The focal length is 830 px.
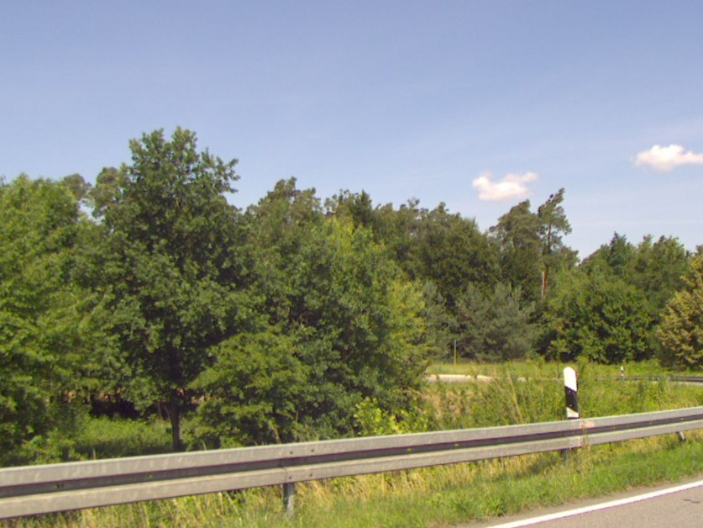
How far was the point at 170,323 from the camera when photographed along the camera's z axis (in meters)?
24.6

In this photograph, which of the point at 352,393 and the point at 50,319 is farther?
the point at 352,393

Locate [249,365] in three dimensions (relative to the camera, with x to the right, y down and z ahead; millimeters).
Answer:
(-2822, 2685, 22857)

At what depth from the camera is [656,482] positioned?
9.49m

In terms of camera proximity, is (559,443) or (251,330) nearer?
(559,443)

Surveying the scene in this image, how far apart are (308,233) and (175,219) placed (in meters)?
5.28

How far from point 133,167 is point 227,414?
852 cm

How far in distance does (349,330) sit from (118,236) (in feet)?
30.2

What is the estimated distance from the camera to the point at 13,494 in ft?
86.2

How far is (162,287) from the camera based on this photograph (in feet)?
78.2

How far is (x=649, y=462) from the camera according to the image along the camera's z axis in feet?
32.0

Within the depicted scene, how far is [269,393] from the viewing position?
23.4 m

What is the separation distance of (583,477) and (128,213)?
20.1 metres

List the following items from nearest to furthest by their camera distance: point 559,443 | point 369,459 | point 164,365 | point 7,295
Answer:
1. point 369,459
2. point 559,443
3. point 7,295
4. point 164,365

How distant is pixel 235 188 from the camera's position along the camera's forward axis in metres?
27.8

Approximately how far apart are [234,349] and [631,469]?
15.2 meters

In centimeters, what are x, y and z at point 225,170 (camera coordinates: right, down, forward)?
(-420, -295, 2780)

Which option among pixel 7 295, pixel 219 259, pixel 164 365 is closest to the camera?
pixel 7 295

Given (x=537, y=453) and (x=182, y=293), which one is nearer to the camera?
(x=537, y=453)

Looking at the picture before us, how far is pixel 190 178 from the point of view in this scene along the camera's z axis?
26.8 metres

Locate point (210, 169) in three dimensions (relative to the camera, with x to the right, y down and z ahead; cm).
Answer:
(-465, -295, 2755)

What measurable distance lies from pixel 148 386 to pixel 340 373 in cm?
717

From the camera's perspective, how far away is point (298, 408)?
26956mm
